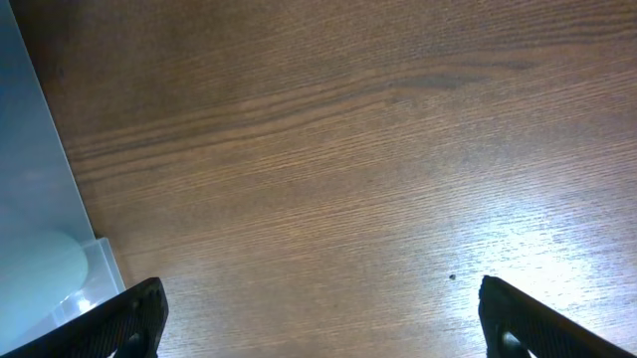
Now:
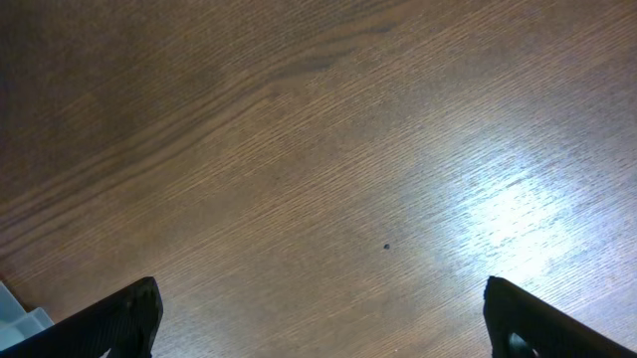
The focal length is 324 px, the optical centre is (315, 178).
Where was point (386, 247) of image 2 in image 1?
[452, 277]
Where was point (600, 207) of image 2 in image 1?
out of view
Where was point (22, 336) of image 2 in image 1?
[86, 261]
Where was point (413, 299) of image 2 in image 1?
[461, 336]
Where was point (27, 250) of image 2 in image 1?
[113, 180]
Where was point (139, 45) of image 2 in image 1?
[281, 18]
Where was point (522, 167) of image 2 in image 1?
[613, 238]
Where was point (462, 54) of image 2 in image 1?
[590, 111]
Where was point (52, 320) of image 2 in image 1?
[113, 255]
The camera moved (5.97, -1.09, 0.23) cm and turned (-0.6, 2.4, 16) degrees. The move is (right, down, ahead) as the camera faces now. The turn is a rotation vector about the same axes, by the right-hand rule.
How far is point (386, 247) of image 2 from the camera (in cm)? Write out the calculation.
In image 1: (452, 277)
Lens distortion: small
Corrected for the turn = (452, 277) rotated by (0.6, -2.4, -16) degrees = (457, 233)
Disparity in x = 457 - 386 = 71 px
Pixels from centre = 457 - 315 = 142 px
Depth = (focal length · move right - pixels from centre · move ahead) / disparity = (324 · 5.97 - 142 · 0.23) / 71 = (1934.28 - 32.66) / 71 = 1901.62 / 71 = 26.8 cm
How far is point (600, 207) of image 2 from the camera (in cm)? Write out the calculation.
In image 1: out of view, so can't triangulate
Depth by eye ≈ 26.0 cm
